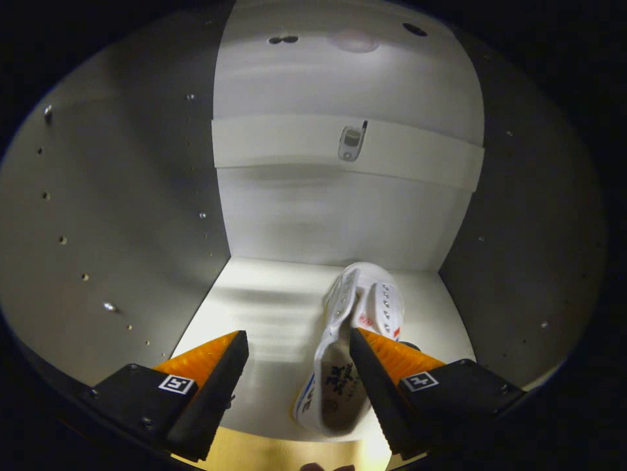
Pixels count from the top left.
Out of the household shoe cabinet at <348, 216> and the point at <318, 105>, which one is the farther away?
The household shoe cabinet at <348, 216> is the farther one.

